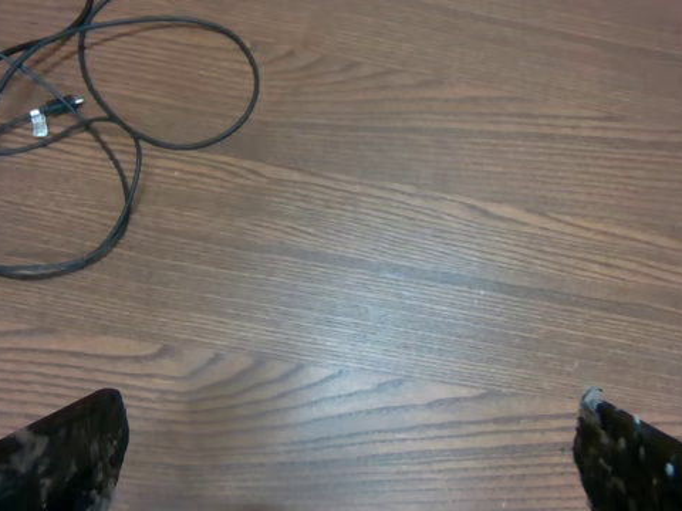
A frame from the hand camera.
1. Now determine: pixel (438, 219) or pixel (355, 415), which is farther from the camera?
pixel (438, 219)
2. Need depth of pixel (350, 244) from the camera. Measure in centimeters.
38.4 cm
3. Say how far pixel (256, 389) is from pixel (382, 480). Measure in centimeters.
11.4 cm
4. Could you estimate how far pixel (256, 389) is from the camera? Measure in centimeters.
34.5 cm
